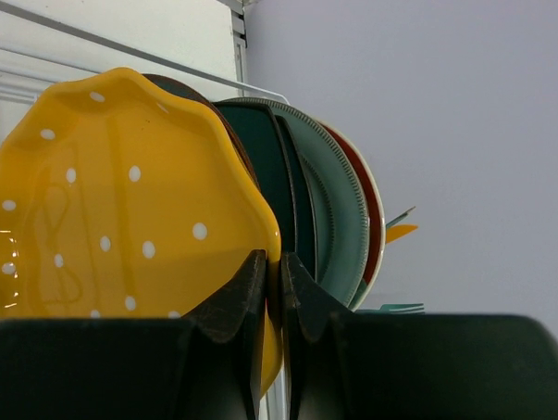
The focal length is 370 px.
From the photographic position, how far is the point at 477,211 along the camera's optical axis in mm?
395

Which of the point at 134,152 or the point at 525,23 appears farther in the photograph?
the point at 525,23

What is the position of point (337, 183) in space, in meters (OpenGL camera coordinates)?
(0.043, 0.020, -0.273)

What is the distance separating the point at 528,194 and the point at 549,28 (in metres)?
0.16

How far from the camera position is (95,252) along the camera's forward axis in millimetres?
181

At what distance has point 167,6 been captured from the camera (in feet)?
1.34

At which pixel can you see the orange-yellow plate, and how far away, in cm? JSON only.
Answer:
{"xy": [118, 208], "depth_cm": 17.4}

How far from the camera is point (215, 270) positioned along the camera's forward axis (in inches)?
6.07

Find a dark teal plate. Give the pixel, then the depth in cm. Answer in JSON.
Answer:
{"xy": [266, 171], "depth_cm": 24.1}

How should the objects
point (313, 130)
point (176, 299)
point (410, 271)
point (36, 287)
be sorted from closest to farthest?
point (176, 299) < point (36, 287) < point (313, 130) < point (410, 271)

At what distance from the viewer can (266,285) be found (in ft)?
0.42

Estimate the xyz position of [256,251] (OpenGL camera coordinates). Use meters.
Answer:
(-0.008, -0.016, -0.139)

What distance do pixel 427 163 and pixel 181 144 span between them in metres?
0.34

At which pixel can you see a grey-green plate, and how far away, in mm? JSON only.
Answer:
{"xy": [336, 208], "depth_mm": 276}

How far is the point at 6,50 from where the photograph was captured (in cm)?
28.0

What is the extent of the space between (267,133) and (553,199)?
29.8 centimetres

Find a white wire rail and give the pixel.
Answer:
(109, 44)

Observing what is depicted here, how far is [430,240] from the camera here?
42.6 cm

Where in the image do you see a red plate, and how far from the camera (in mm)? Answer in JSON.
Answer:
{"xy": [373, 212], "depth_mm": 291}

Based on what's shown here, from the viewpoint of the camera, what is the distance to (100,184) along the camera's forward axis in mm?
178

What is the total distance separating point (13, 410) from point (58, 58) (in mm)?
361

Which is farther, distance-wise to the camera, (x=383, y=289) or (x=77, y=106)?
(x=383, y=289)
